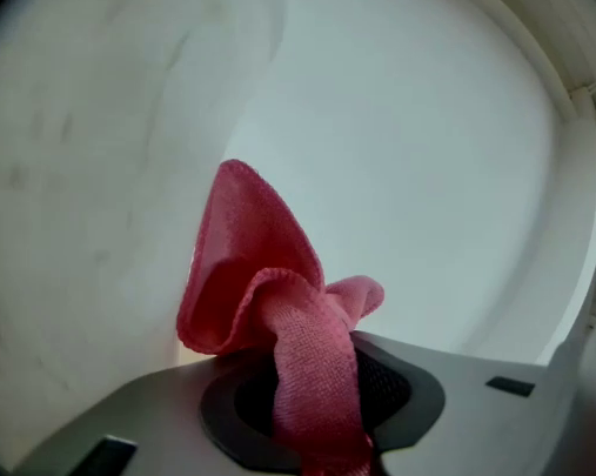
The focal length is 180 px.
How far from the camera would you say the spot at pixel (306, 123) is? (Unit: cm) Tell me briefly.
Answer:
From the viewpoint of this photo, the spot at pixel (306, 123) is 38.0 cm away.
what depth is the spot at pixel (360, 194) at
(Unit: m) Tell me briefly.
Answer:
Relative to the camera, the spot at pixel (360, 194) sits at a depth of 0.400 m.
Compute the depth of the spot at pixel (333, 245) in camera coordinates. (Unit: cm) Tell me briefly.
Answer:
The spot at pixel (333, 245) has a depth from the camera of 42.2 cm.
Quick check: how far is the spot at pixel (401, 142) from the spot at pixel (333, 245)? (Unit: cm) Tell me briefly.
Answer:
From the spot at pixel (401, 142) to the spot at pixel (333, 245) it is 31.5 cm.
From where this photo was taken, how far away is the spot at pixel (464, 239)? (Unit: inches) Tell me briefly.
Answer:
From the viewpoint of this photo, the spot at pixel (464, 239) is 15.9 in away.
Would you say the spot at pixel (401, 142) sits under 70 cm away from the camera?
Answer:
yes
